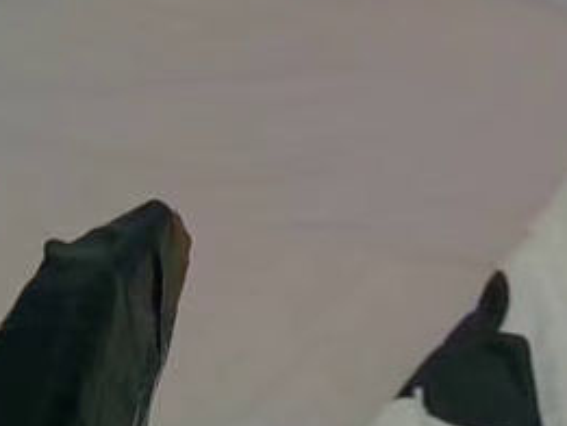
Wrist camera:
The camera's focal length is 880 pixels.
> Farther one, the spot at (70, 88) or the spot at (531, 396)? Tell me briefly.
The spot at (70, 88) sits farther back.
> The spot at (565, 190) further away than the spot at (31, 83)? (yes/no)
No.
> The spot at (474, 394) from the spot at (142, 405), distance? A rough figure will do. Tell me briefly.
I'd say 0.42 m.
> From where this photo was taken, how far away is the spot at (142, 405)? A rough figure will do. Tell me briefly.
Roughly 0.09 m from the viewpoint.
